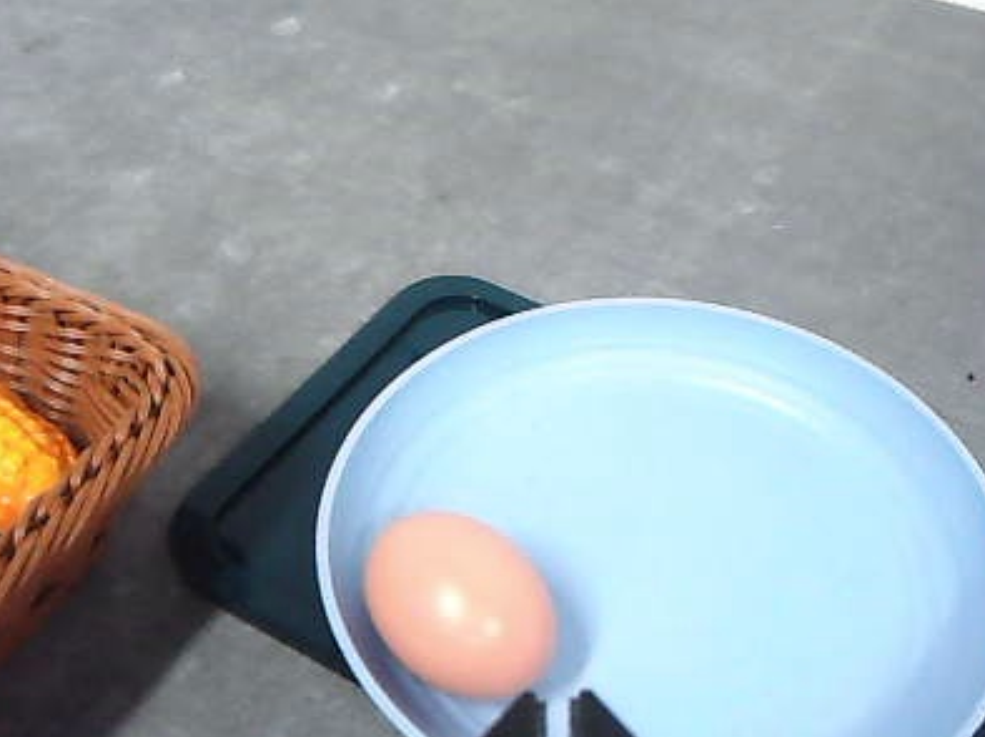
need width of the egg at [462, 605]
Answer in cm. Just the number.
5
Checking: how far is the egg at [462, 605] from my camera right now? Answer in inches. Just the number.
11
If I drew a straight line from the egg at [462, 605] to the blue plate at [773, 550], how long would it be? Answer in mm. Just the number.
109
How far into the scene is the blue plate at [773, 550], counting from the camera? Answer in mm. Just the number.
349
